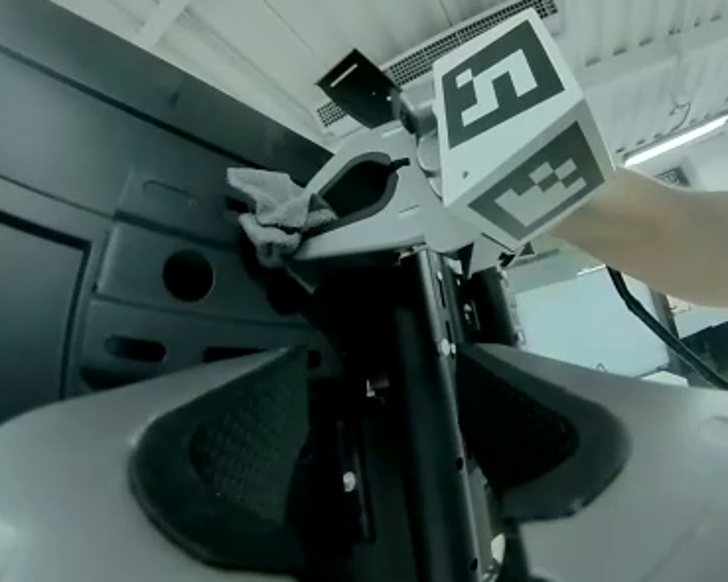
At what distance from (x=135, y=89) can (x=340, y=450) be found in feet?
1.34

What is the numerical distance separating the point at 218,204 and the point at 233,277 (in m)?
0.05

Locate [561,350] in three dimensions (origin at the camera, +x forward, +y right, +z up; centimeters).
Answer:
(313.3, 222.9, -79.0)

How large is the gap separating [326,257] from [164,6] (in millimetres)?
1602

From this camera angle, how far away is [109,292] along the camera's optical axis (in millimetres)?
131

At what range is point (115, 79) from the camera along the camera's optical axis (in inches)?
8.10

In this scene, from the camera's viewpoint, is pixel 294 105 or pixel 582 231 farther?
pixel 294 105

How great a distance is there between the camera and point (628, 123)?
76.94 inches

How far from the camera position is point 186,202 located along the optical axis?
6.71 inches

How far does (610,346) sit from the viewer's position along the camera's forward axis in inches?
110.78

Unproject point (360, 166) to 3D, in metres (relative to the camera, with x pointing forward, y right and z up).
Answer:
(0.183, -0.003, 0.081)

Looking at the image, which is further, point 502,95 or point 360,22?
point 360,22

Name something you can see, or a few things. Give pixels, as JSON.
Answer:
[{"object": "pole", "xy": [435, 498]}]

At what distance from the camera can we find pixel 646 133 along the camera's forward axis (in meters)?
2.09

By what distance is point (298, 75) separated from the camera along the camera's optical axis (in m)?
1.42

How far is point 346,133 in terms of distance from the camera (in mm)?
1628

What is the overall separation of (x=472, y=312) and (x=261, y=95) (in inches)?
72.70

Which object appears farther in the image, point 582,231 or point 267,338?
point 267,338
